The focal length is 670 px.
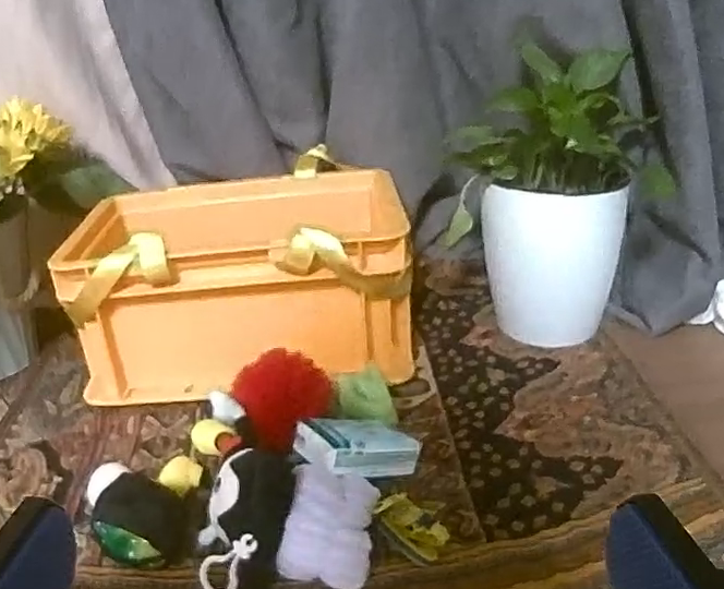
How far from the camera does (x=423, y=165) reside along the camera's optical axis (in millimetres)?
691

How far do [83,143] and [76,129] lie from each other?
1.8 centimetres

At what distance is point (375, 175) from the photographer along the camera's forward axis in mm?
661

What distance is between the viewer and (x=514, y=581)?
0.373 metres

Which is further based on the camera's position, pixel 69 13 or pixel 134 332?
pixel 69 13

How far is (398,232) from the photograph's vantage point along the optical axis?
1.663 ft

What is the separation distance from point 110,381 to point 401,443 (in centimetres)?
26.2

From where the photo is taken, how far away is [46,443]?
0.519m

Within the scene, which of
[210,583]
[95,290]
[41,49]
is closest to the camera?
[210,583]

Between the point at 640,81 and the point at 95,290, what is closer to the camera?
the point at 95,290

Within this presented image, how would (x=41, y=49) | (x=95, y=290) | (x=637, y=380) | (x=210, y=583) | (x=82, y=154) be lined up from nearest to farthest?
1. (x=210, y=583)
2. (x=95, y=290)
3. (x=637, y=380)
4. (x=41, y=49)
5. (x=82, y=154)

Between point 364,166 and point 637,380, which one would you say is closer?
point 637,380

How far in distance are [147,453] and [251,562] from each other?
179 millimetres

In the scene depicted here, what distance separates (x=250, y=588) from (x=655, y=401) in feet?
1.175

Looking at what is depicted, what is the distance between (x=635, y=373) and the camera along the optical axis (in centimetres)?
56.2

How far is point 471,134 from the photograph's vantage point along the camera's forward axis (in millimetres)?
557

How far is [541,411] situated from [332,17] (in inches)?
16.99

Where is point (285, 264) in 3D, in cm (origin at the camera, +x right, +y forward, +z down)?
(-5.8, 50.6, -2.3)

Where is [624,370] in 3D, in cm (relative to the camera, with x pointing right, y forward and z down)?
(23.6, 57.0, 6.7)

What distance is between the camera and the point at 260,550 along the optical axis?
0.367 m

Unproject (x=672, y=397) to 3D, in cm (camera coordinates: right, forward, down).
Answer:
(26.6, 52.8, 8.7)

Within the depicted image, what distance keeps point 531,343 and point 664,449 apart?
18.5 centimetres

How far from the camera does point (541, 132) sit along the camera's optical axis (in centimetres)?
54.3
